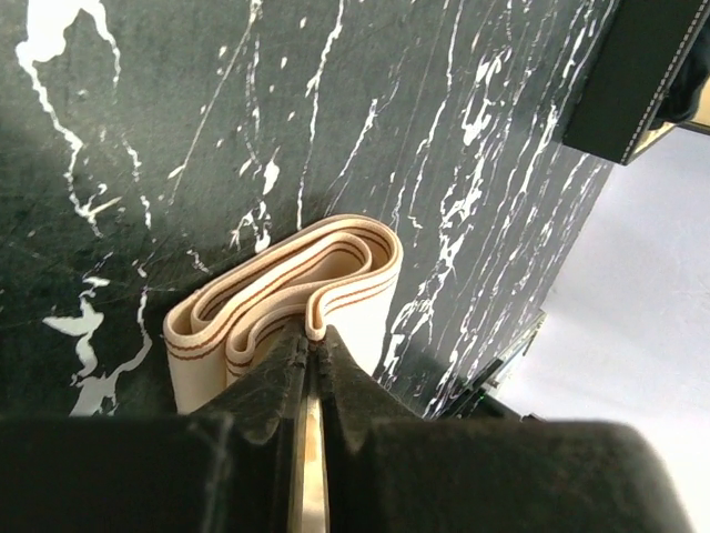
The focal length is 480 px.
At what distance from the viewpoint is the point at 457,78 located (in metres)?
0.198

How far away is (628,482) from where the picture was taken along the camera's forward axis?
0.032 m

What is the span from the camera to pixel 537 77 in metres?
0.271

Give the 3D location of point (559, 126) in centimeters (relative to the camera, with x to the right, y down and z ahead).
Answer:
(14.7, -10.1, 35.6)

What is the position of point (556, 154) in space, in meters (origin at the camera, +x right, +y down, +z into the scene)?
(0.158, -0.088, 0.389)

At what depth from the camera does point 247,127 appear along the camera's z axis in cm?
11.9

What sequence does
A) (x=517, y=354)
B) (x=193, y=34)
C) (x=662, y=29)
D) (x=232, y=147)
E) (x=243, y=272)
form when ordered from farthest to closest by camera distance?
1. (x=517, y=354)
2. (x=662, y=29)
3. (x=243, y=272)
4. (x=232, y=147)
5. (x=193, y=34)

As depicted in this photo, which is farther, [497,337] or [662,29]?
[497,337]

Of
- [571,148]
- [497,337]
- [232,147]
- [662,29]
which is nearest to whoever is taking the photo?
[232,147]

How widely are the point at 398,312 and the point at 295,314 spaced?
0.444ft

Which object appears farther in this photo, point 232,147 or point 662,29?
point 662,29

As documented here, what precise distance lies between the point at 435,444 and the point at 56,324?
3.87 inches

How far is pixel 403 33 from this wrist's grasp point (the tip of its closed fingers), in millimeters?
97

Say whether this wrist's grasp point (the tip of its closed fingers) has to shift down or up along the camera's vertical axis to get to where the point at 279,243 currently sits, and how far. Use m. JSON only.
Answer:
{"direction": "up", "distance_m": 0.026}

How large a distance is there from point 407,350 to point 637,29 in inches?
10.36

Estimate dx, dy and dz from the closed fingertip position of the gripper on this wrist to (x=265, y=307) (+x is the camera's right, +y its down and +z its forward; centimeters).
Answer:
(-1.2, -0.7, -1.2)

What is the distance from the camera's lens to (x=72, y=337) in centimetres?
10.5

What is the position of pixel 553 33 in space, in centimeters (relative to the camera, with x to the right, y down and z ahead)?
(10.4, -12.2, 26.0)

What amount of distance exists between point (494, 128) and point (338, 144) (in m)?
0.133

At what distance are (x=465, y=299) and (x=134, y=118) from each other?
0.318m

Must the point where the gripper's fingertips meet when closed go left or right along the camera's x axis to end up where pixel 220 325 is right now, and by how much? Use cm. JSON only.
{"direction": "left", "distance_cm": 2.3}

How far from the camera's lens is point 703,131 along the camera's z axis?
538 millimetres

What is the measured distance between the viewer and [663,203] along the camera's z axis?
696 millimetres

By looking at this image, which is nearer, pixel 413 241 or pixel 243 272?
pixel 243 272

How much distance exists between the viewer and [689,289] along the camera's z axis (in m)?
0.707

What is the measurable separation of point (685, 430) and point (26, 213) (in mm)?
920

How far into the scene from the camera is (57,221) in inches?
3.56
